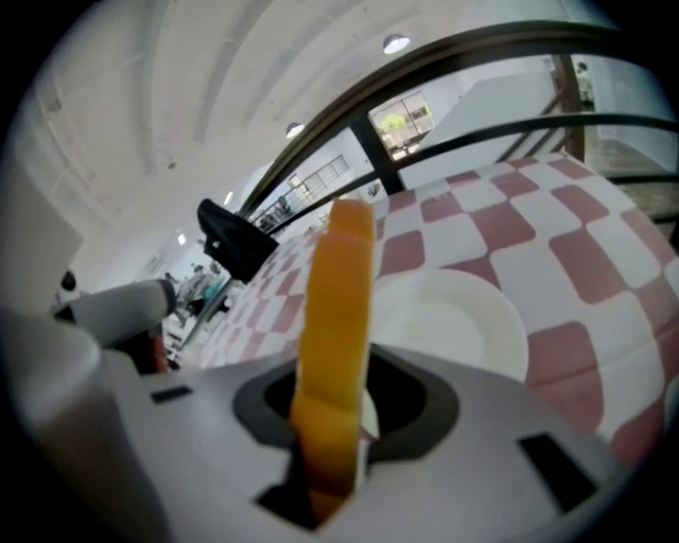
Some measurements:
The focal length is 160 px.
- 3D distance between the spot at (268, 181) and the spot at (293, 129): 4220 millimetres
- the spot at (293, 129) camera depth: 3223 millimetres
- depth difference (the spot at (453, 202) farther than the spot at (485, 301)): 111 millimetres
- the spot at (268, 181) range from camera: 585 millimetres
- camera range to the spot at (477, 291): 114 millimetres
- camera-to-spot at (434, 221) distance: 216 millimetres
